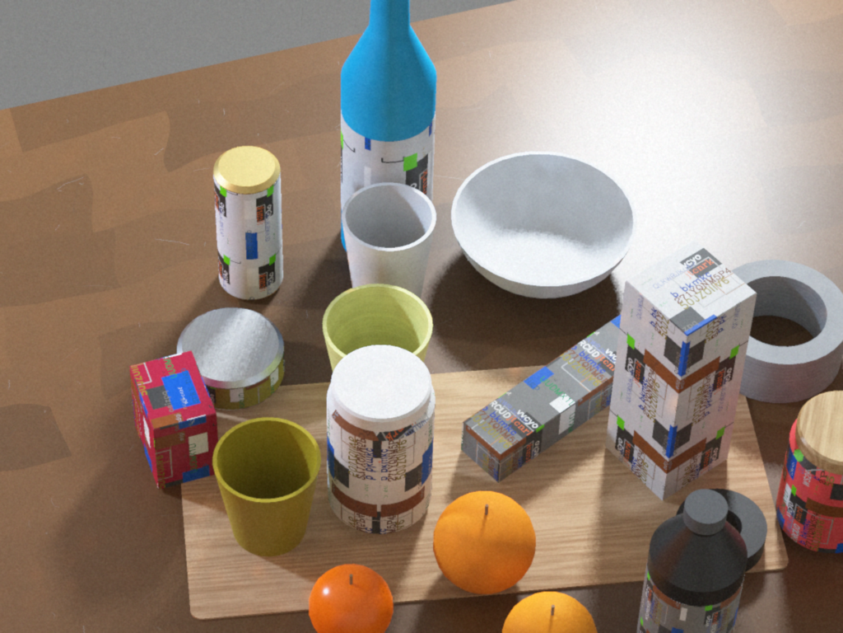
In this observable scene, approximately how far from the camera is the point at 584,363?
2.05 m

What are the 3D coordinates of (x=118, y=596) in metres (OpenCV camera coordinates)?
(-0.227, 0.210, 1.938)

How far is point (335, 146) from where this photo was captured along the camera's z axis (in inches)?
88.94

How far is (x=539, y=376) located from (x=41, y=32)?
158.6 cm

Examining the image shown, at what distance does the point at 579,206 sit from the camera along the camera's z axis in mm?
2192

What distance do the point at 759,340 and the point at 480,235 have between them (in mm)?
250

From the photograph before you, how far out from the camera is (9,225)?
7.178 ft

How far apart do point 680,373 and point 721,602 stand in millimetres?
176

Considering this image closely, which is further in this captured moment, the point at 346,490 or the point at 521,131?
the point at 521,131

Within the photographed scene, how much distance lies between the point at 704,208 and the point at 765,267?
13.0 cm

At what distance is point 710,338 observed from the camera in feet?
6.19

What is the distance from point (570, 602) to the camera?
1.87 m

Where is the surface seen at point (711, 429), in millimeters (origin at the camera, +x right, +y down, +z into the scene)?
(223, 87, 1984)

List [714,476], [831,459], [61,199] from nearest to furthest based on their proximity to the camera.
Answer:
[831,459]
[714,476]
[61,199]

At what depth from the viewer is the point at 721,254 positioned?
7.165 feet

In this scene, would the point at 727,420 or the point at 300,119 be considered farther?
the point at 300,119

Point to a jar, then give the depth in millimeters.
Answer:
(380, 439), 1888 millimeters

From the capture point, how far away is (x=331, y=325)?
2.02 m
